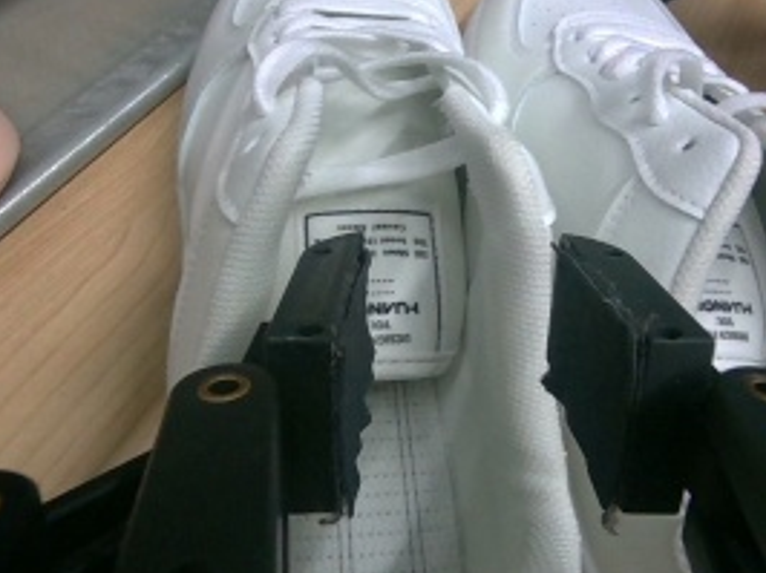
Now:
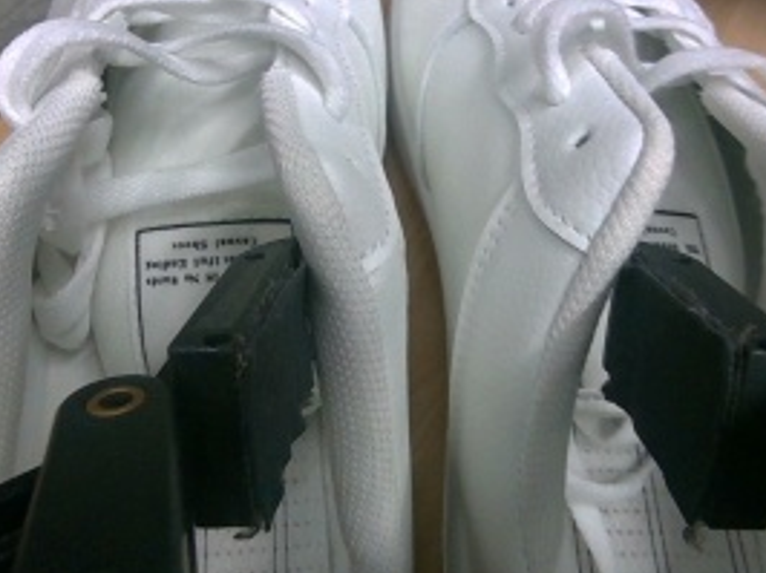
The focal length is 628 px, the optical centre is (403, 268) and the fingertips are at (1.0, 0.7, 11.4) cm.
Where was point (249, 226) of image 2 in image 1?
[397, 215]
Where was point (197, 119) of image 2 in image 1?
[351, 131]
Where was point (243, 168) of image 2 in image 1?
[401, 167]
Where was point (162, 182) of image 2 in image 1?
[337, 175]
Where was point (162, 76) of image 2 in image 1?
[337, 93]
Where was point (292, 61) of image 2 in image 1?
[458, 83]
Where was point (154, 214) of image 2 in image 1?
[322, 202]
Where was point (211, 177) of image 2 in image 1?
[376, 172]
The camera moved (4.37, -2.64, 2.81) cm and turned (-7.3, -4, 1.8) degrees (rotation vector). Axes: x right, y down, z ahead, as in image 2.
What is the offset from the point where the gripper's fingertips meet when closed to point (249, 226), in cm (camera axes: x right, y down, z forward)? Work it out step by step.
Match in image 1: (397, 215)
Lens distortion: small
Corrected for the turn = (397, 215) rotated by (7.3, 4, -1.8) degrees = (438, 132)
Parallax in x = 438 - 249 = 189 px
Pixels from centre = 438 - 403 = 35 px
Depth = (focal length * move right - pixels from centre * move ahead) / parallax = (628 * 4.37 - 35 * 2.81) / 189 = (2744.36 - 98.35) / 189 = 2646.01 / 189 = 14.0 cm
Right of the camera = (x - centre x) * depth / focal length = (249 - 403) * 14.0 / 628 = -3.4 cm
Down from the camera = (y - centre y) * depth / focal length = (226 - 268) * 14.0 / 628 = -0.9 cm
From the fingertips = (right, down, depth) - fingertips = (-3.4, -0.9, 14.0) - (1.0, 0.7, 11.4) = (-4.4, -1.6, 2.6) cm
Between the fingers? no
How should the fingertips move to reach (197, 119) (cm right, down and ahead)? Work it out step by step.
Match in image 1: (351, 131)
Lens distortion: small
Corrected for the turn = (351, 131) rotated by (7.3, 4, -1.8) degrees = (388, 46)
Parallax in x = 388 - 197 = 191 px
Pixels from centre = 388 - 403 = -15 px
Depth = (focal length * move right - pixels from centre * move ahead) / parallax = (628 * 4.37 - (-15) * 2.81) / 191 = (2744.36 - (-42.15)) / 191 = 2786.51 / 191 = 14.6 cm
Right of the camera = (x - centre x) * depth / focal length = (197 - 403) * 14.6 / 628 = -4.8 cm
Down from the camera = (y - centre y) * depth / focal length = (119 - 268) * 14.6 / 628 = -3.5 cm
From the fingertips = (right, down, depth) - fingertips = (-4.8, -3.5, 14.6) - (1.0, 0.7, 11.4) = (-5.8, -4.2, 3.2) cm
Between the fingers? no
